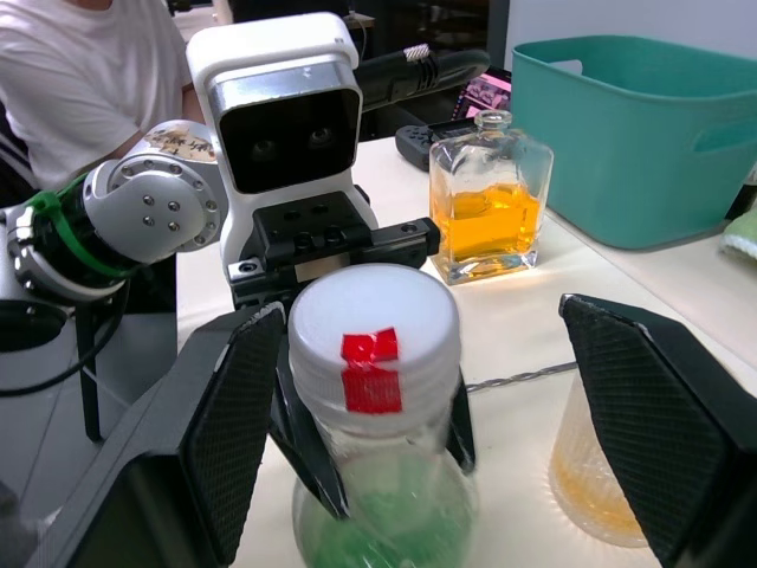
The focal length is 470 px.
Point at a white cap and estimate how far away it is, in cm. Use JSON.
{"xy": [367, 298], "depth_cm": 10.5}
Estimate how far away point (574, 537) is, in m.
0.241
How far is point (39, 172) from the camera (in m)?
0.889
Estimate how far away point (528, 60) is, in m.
0.486
